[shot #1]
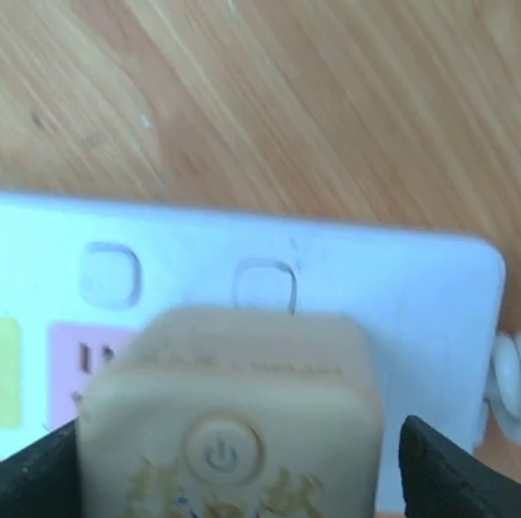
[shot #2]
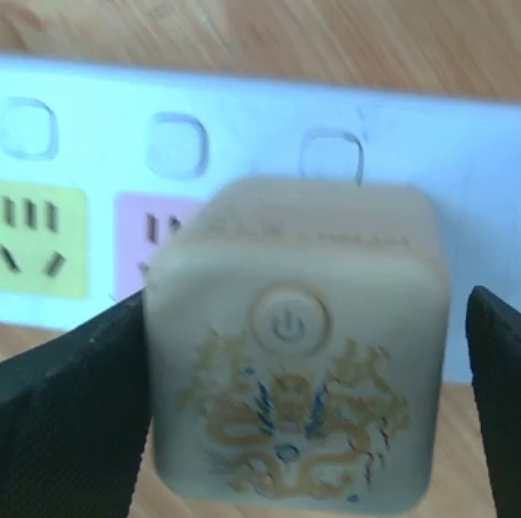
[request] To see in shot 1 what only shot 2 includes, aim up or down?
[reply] Down.
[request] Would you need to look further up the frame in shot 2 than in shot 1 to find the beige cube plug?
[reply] Yes.
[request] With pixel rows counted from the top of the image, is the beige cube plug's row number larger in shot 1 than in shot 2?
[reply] Yes.
